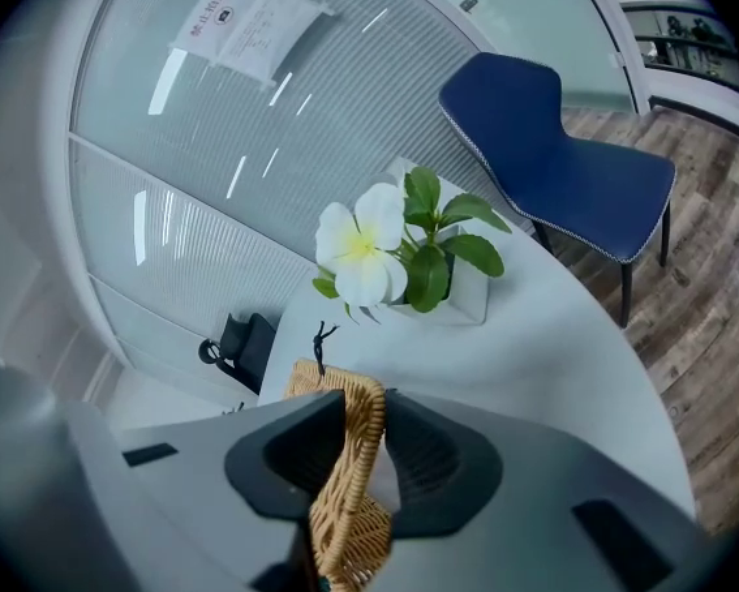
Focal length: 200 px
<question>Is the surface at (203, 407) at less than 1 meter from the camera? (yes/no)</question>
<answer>No.</answer>
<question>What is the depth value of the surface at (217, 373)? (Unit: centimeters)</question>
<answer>164.2</answer>
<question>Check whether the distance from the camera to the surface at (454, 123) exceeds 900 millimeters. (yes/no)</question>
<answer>No.</answer>
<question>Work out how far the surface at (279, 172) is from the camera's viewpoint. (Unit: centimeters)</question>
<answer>61.5</answer>
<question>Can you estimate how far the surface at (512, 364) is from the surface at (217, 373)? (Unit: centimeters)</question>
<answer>237.4</answer>
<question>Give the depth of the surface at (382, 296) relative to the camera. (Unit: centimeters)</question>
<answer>9.9</answer>
